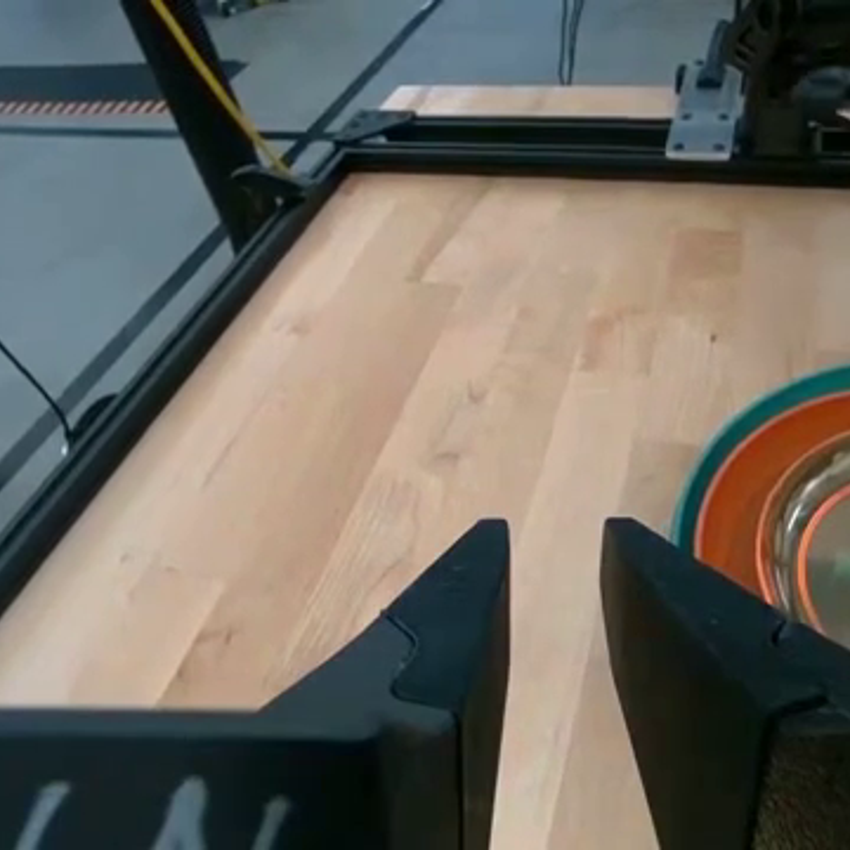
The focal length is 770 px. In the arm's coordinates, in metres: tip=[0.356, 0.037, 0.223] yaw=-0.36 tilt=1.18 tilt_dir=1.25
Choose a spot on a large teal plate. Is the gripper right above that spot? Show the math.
Large teal plate: pixel (723, 449)
Where the gripper would land: below the picture
Offset right in the picture ≈ 0.087 m
Offset up in the picture ≈ 0.195 m
Picture right, in the arm's axes = (cos(yaw), sin(yaw)) = (cos(-0.36), sin(-0.36)) = (0.936, -0.352)
Picture up, in the arm's axes = (-sin(yaw), cos(yaw)) = (0.352, 0.936)
Move = offset right × picture right + offset up × picture up = 0.087 × (0.936, -0.352) + 0.195 × (0.352, 0.936) = (0.150, 0.152) m
New position = tip + move = (0.356, 0.037) + (0.150, 0.152) = (0.506, 0.189) m
Distance to move = √(0.150² + 0.152²) = 0.214 m
Lined up (within 0.02 m)? 0.214 ≥ 0.02, so no
